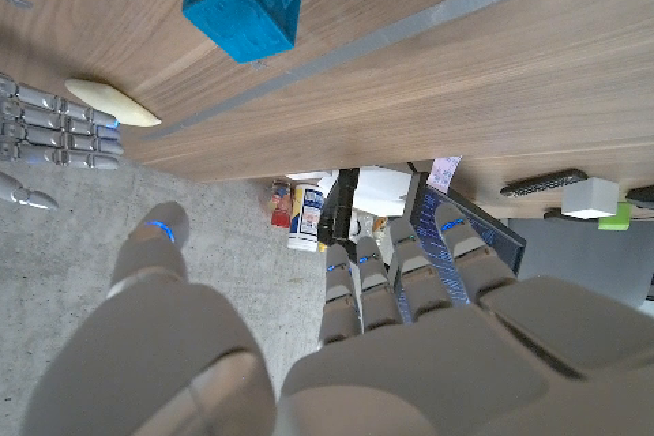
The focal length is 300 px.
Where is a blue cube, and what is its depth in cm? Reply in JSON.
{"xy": [245, 18], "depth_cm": 19.5}
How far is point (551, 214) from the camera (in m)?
0.878
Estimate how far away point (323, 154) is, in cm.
55.1
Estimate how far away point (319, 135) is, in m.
0.473
